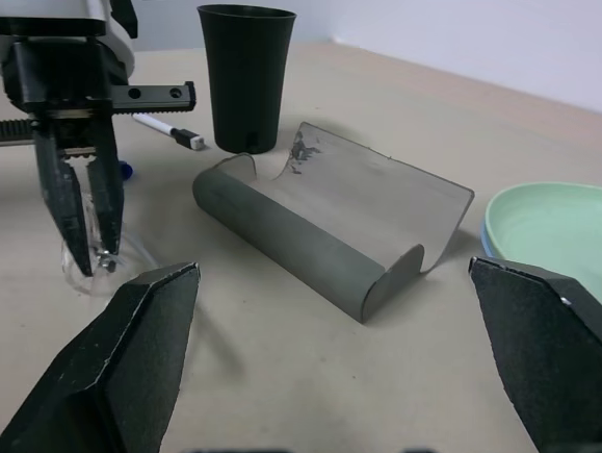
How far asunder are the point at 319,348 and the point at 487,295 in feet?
0.367

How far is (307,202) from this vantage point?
12.11 inches

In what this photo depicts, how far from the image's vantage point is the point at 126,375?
63 mm

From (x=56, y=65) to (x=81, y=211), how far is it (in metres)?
0.065

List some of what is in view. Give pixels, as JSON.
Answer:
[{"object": "case", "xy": [323, 221]}]

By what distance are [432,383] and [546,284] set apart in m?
0.123

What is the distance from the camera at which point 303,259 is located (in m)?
0.221

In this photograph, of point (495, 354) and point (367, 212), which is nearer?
point (495, 354)

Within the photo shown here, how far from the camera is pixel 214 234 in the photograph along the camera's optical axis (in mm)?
262

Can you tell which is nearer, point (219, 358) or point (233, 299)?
point (219, 358)

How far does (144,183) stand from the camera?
12.21 inches

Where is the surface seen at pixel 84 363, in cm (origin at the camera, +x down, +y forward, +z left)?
(2.1, 5.9, 3.2)

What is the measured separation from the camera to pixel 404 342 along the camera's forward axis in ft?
0.663

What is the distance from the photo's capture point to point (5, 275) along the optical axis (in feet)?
0.703

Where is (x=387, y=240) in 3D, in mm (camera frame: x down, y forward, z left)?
(9, 277, -58)

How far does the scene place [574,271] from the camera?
0.258m

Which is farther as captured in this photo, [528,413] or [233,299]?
[233,299]

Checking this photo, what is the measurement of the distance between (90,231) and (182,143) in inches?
7.55
